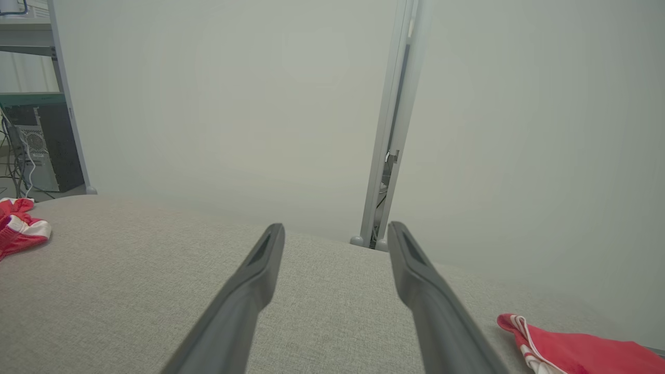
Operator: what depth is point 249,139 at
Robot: 715 millimetres.
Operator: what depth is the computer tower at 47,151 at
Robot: 1265 millimetres.
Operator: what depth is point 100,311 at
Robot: 247 millimetres.
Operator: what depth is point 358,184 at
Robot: 701 millimetres.
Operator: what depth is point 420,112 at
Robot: 607 millimetres.
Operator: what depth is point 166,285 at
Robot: 291 millimetres.
